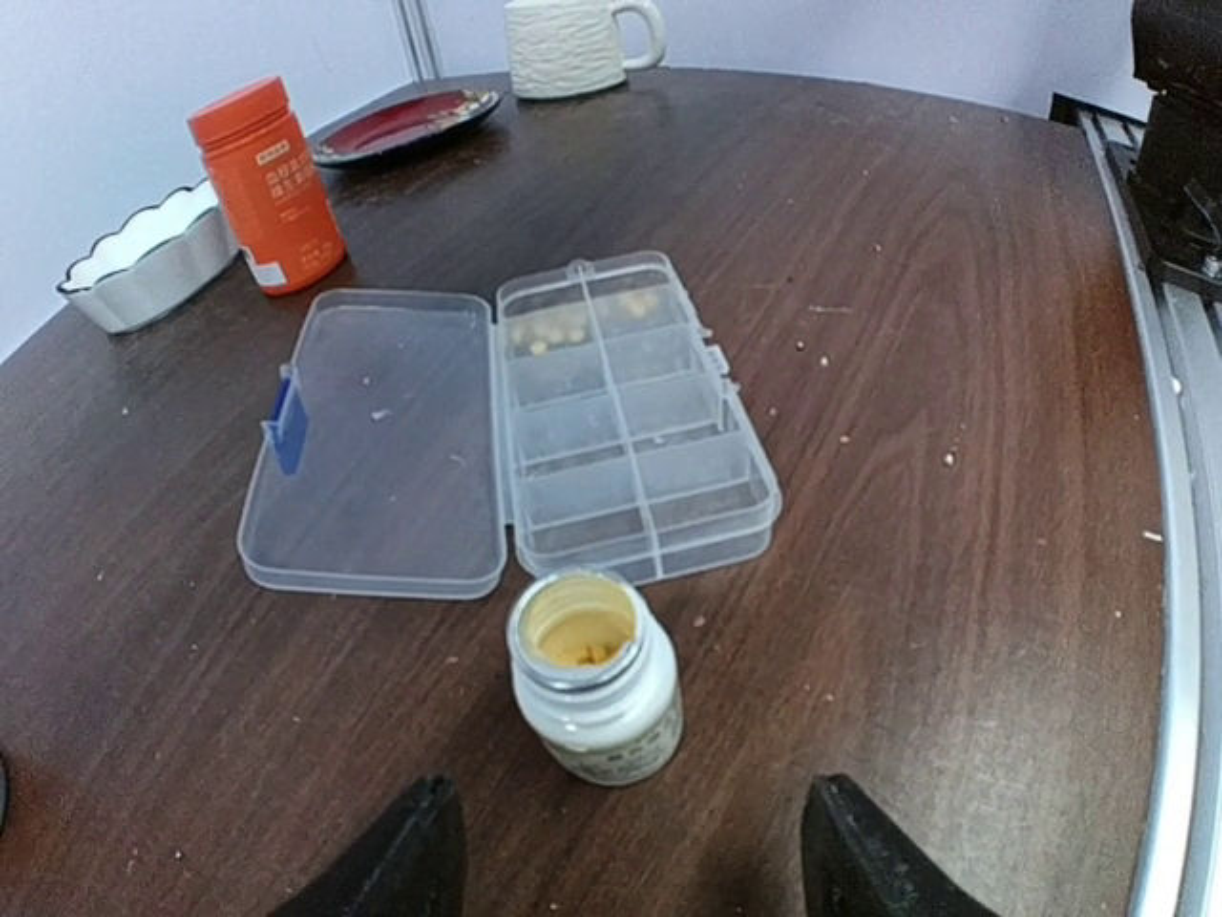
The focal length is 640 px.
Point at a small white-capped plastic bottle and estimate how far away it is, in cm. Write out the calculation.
Location: (569, 616)
Opposite edges: (513, 688), (676, 668)
Span in pixels = sqrt((676 - 513)^2 + (688 - 668)^2) = 164 px
Physical span ≈ 2.8 cm
Depth = focal length * physical span / span in pixels = 640 * 2.8 / 164 = 10.9 cm
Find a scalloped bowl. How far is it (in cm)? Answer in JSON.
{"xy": [172, 247], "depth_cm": 28.9}
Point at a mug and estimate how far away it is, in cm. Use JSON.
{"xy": [566, 46], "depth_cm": 42.8}
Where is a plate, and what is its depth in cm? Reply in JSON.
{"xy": [401, 125], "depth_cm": 46.0}
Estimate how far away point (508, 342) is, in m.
0.209
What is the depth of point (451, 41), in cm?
65.3
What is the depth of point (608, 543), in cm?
16.6
